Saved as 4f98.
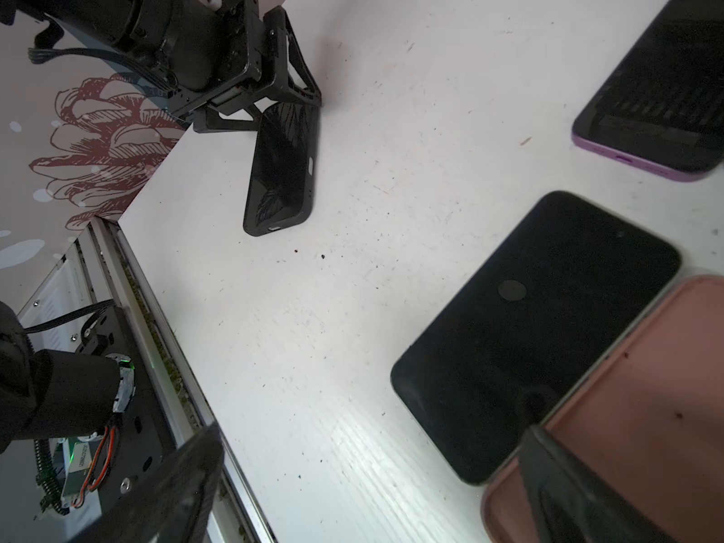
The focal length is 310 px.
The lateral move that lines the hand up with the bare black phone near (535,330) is 0.087 metres right.
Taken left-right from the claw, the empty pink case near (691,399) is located 0.138 metres right.
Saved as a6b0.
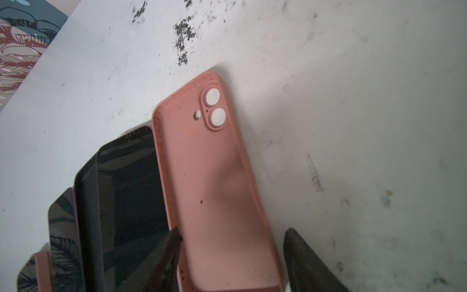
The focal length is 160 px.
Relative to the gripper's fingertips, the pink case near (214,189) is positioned 0.012 metres left, 0.006 metres up and 0.031 metres forward.
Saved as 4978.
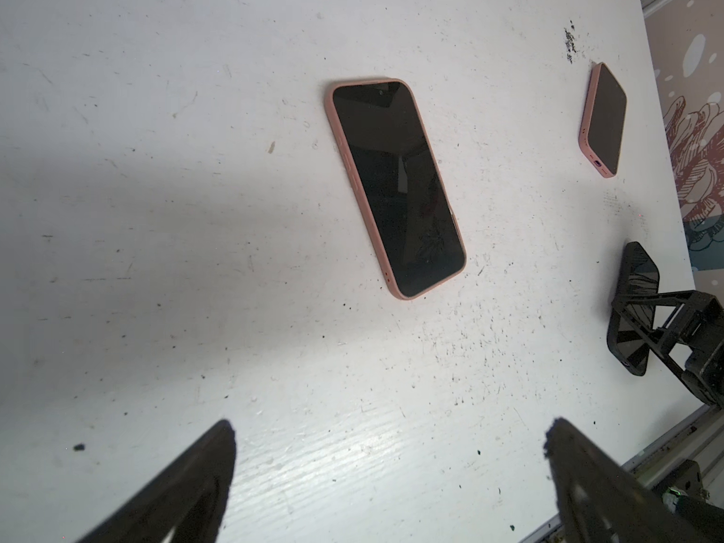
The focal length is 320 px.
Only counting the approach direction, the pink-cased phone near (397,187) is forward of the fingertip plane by 0.166 metres.
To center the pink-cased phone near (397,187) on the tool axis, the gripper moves 0.008 metres right and 0.023 metres up.
